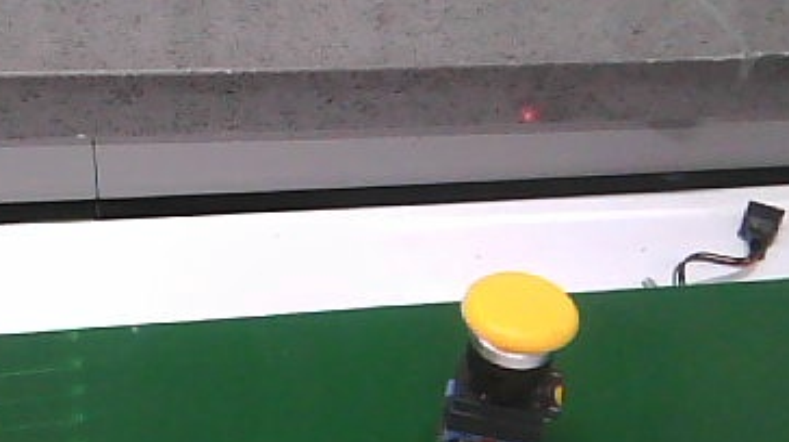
Prompt: Taking x to grow rightward, would the offset dx = x_centre - x_object for the yellow button near (519, 313) be negative or positive?
a: positive
b: negative
Response: b

Prompt: Swinging the camera right or left: which one points it more at the yellow button near (519, 313)?
a: right
b: left
Response: a

